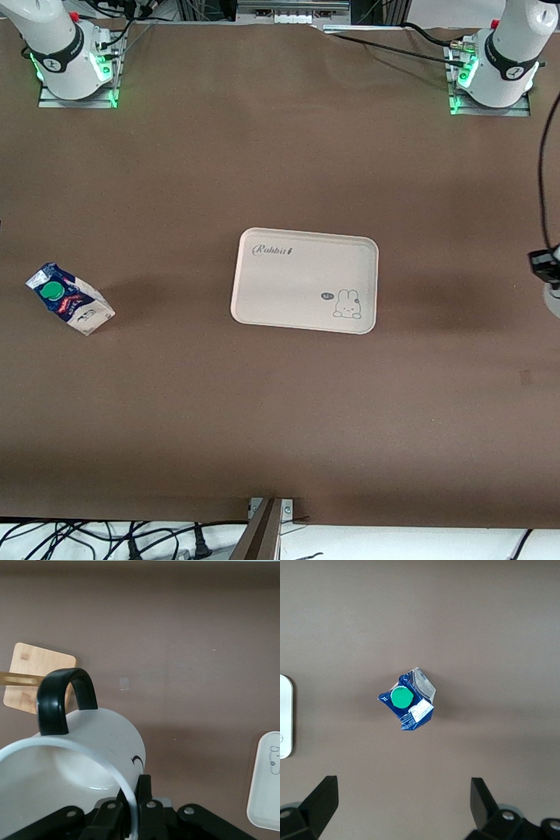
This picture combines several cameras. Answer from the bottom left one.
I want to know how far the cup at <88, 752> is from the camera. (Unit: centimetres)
Seen from the camera, the cup at <88, 752> lies at a depth of 12.7 cm.
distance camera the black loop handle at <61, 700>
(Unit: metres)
Looking through the camera, the black loop handle at <61, 700> is about 0.131 m away.
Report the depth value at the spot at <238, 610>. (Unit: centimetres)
The camera sees the spot at <238, 610> at a depth of 48.6 cm.
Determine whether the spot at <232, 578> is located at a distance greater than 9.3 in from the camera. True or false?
True.
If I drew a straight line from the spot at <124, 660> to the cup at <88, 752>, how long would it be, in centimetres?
From the spot at <124, 660> to the cup at <88, 752> it is 42.1 cm.
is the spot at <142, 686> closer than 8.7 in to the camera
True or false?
False.
